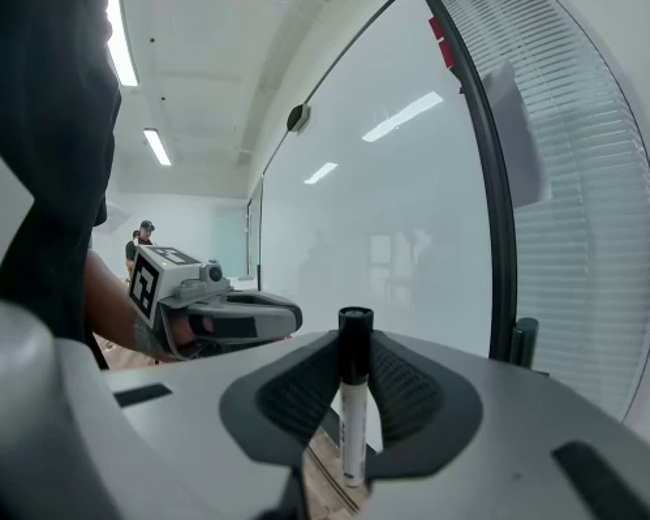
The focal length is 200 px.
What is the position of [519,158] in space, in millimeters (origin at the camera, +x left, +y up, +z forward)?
(-187, 95, 120)

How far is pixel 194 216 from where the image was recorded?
13.532 ft

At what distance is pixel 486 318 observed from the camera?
150 mm

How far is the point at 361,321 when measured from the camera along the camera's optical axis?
10.7 centimetres

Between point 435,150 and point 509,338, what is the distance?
21.2 cm

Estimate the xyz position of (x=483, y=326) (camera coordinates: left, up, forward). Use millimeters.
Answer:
(-150, -70, 152)

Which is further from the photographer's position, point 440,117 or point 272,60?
point 272,60

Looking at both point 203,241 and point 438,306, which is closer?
point 438,306

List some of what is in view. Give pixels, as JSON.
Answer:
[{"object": "whiteboard marker", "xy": [352, 422]}]

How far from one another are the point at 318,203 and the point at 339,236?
12.8cm

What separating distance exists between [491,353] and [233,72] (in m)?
3.376

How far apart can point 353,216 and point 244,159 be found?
16.066 feet

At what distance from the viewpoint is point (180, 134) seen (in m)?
3.006

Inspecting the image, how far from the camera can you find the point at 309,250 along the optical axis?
0.534 m

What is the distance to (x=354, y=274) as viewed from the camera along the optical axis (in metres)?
0.351

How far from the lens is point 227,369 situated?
0.063 metres

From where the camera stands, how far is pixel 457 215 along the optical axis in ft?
0.565

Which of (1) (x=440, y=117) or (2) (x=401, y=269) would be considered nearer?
(1) (x=440, y=117)
